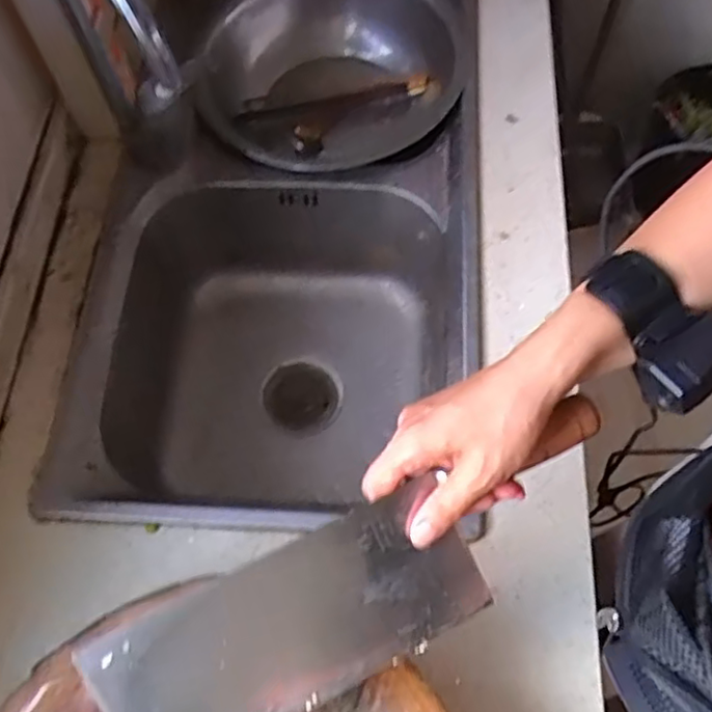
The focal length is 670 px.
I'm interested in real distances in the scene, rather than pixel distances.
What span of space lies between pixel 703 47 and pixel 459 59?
0.856 m

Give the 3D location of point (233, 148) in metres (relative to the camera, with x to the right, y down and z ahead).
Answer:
(-0.141, -0.235, 0.783)

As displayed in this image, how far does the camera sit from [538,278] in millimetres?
690

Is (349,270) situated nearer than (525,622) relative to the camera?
No

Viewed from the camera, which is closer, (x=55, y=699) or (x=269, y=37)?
(x=55, y=699)

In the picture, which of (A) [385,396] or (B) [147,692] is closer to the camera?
(B) [147,692]

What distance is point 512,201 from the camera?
73.3 cm

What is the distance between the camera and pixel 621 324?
1.214 feet

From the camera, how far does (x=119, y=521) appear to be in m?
0.585

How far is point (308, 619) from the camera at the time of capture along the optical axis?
384 millimetres

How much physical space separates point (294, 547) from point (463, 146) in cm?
53.8

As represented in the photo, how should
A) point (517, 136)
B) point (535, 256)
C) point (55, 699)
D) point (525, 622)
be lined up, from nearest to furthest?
point (55, 699) < point (525, 622) < point (535, 256) < point (517, 136)

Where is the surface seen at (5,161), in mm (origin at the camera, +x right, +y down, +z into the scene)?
(-341, -188, 659)

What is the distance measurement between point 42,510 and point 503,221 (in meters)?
0.536

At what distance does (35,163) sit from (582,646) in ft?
2.262

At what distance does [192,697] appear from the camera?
373 millimetres

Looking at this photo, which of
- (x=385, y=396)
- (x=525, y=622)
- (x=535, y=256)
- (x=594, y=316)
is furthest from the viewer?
(x=385, y=396)

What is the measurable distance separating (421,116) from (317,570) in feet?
2.305

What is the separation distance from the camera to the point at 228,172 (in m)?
0.787

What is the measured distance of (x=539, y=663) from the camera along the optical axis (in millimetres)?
527

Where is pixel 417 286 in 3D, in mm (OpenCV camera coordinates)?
(80, -89, 888)

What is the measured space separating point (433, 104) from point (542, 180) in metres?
0.242

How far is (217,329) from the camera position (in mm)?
879
